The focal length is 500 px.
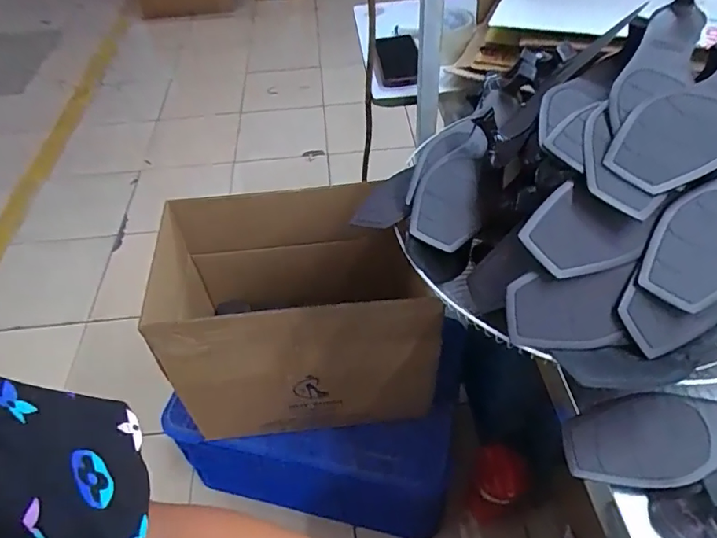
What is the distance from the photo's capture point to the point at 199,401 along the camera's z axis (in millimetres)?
858

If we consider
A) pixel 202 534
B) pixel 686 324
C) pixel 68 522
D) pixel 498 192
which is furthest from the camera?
pixel 498 192

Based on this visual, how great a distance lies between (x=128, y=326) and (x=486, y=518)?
4.025ft

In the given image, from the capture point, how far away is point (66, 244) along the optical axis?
182.8cm

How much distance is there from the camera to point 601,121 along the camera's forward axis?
1.475 ft

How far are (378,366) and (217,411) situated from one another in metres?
0.30

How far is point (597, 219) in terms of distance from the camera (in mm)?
423

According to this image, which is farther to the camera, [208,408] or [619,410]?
[208,408]

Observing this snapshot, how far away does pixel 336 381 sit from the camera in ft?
2.77

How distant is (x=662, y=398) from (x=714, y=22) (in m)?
0.58

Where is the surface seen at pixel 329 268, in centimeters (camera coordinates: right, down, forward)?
(-5.9, -0.1, 102.2)

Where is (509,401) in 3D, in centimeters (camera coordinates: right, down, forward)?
(28.8, 25.2, 95.1)

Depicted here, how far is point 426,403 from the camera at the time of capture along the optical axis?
3.035 feet

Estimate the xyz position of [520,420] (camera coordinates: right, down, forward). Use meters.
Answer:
(0.310, 0.289, 0.955)

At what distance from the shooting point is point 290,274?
103.3 cm

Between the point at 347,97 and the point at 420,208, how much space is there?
1752mm

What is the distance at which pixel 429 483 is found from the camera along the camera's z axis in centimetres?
97.3

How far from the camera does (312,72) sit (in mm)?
2175

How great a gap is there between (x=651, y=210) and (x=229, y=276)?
0.81 metres

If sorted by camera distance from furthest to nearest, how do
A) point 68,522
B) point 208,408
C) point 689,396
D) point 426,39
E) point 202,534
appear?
point 208,408 → point 426,39 → point 689,396 → point 202,534 → point 68,522

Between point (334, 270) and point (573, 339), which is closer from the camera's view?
point (573, 339)

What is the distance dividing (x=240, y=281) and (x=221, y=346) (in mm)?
316

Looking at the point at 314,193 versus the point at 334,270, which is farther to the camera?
the point at 334,270
